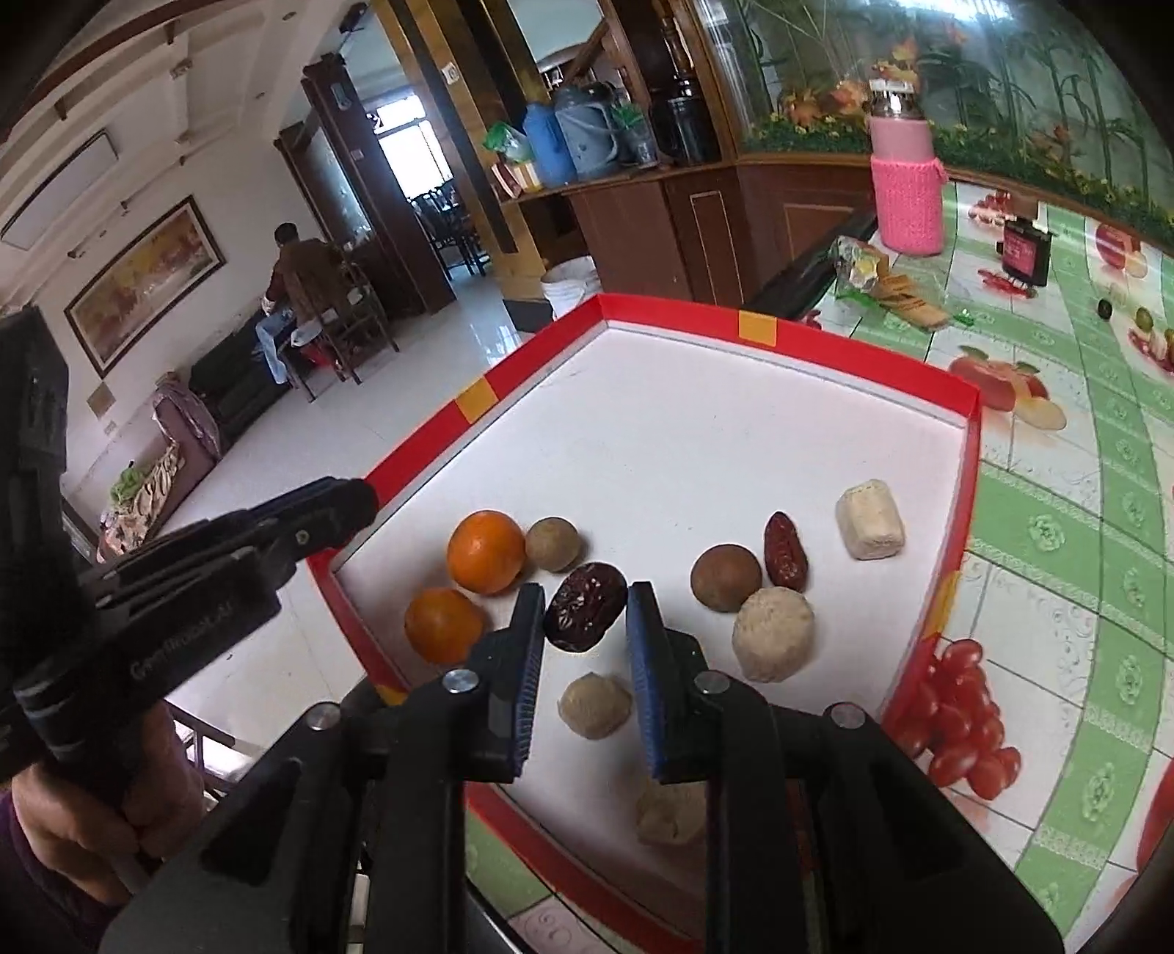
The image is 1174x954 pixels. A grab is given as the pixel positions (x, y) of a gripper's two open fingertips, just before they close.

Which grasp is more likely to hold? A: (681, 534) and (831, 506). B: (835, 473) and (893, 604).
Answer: B

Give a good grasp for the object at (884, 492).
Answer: [[817, 543], [908, 521]]

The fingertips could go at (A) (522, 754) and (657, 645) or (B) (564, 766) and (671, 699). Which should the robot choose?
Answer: A

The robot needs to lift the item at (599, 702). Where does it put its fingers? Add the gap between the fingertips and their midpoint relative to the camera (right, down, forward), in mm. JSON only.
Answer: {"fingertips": [[544, 740], [640, 665]], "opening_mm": 43, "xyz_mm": [4, 76, 143]}

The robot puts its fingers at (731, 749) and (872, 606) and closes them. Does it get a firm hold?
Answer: No

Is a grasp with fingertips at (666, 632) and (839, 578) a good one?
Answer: No

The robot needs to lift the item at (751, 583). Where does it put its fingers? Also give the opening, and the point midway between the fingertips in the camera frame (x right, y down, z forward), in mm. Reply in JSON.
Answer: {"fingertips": [[688, 534], [831, 707]], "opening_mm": 88, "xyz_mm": [61, 45, 146]}

